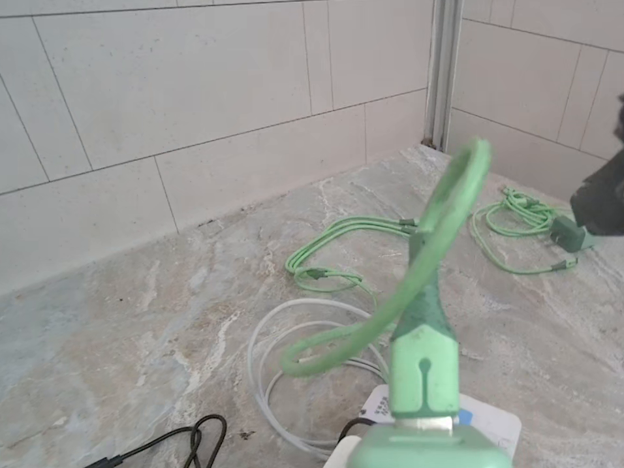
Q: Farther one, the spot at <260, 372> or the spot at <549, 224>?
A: Of the spot at <260, 372> and the spot at <549, 224>, the one farther from the camera is the spot at <549, 224>.
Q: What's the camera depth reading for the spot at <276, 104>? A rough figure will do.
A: In this image, the depth of the spot at <276, 104> is roughly 62 cm.
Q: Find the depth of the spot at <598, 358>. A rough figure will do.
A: The spot at <598, 358> is at a depth of 33 cm.
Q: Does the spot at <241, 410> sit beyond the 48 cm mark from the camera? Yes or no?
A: no
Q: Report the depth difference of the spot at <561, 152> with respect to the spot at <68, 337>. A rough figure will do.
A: Depth-wise, the spot at <561, 152> exceeds the spot at <68, 337> by 21 cm.
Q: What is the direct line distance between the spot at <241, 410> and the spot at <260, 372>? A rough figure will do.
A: Measured in 3D, the distance from the spot at <241, 410> to the spot at <260, 372> is 4 cm.
